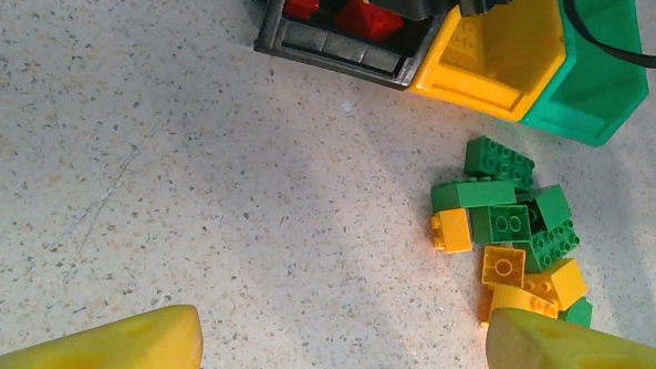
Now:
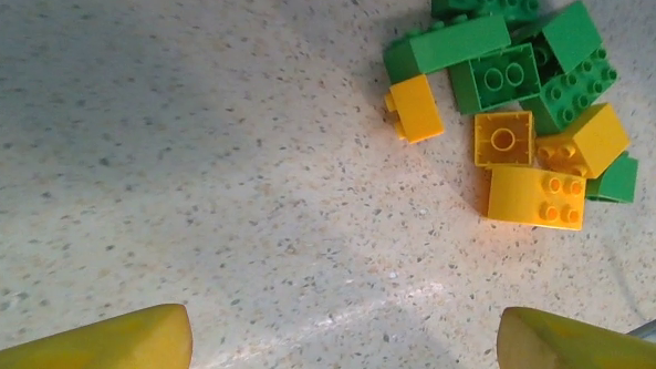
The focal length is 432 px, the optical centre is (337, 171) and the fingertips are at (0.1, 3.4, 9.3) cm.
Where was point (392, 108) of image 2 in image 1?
[437, 226]
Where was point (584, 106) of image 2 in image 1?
[557, 257]
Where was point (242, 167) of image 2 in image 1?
[331, 243]
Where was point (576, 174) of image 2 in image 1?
[552, 303]
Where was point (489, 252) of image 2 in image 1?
[483, 354]
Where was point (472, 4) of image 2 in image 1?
[493, 172]
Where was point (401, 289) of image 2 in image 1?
[419, 367]
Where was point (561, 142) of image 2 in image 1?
[541, 279]
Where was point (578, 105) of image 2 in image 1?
[553, 255]
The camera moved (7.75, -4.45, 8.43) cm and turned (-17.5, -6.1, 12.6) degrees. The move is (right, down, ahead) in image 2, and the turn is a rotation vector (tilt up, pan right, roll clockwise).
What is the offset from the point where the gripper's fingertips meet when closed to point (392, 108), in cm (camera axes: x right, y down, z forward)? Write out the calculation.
In image 1: (437, 226)
Lens distortion: small
With the camera's turn undone = (437, 226) rotated by (17.5, 6.1, -12.6) degrees = (484, 64)
Disparity in x = 484 - 392 = 92 px
Pixels from centre = 484 - 337 = 147 px
Depth = (focal length * move right - pixels from centre * move ahead) / disparity = (432 * 7.75 - 147 * 8.43) / 92 = (3348 - 1239.21) / 92 = 2108.79 / 92 = 22.9 cm
Right of the camera = (x - centre x) * depth / focal length = (392 - 337) * 22.9 / 432 = 2.9 cm
Down from the camera = (y - centre y) * depth / focal length = (108 - 171) * 22.9 / 432 = -3.3 cm
From the fingertips = (right, down, depth) - fingertips = (2.9, -3.3, 22.9) - (0.1, 3.4, 9.3) = (2.8, -6.7, 13.6) cm
Between the fingers? no
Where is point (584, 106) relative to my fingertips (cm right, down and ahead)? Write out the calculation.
In image 1: (557, 257)
Lens distortion: small
With the camera's turn undone = (557, 257) rotated by (17.5, 6.1, -12.6) degrees = (619, 67)
Disparity in y = 67 - 106 = -39 px
Pixels from centre = 67 - 171 = -104 px
Depth = (focal length * move down - pixels from centre * move ahead) / disparity = (432 * (-4.45) - (-104) * 8.43) / (-39) = (-1922.4 - (-876.72)) / (-39) = -1045.68 / (-39) = 26.8 cm
Right of the camera ≈ 15.6 cm
Down from the camera ≈ -4.0 cm
From the fingertips = (right, down, depth) - fingertips = (15.6, -4.0, 26.8) - (0.1, 3.4, 9.3) = (15.5, -7.4, 17.5) cm
Between the fingers? no
